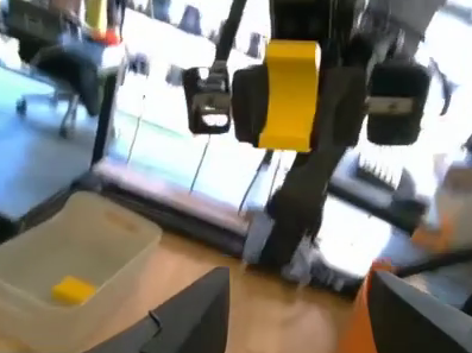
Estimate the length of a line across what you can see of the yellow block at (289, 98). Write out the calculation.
Physical size ≈ 6.7 cm
Edge pixels: (285, 149), (294, 41)
Size in the image = √((294 - 285)² + (149 - 41)²) = 108 px
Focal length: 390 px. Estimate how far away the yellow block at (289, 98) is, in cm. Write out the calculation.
Depth = focal length × physical size / size in the image = 390 × 6.7 / 108 = 24.2 cm
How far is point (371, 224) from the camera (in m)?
1.02
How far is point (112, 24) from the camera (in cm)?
225.3
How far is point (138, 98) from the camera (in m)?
3.28
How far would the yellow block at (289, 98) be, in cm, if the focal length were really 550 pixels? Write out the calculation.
Depth = focal length × physical size / size in the image = 550 × 6.7 / 108 = 34.1 cm
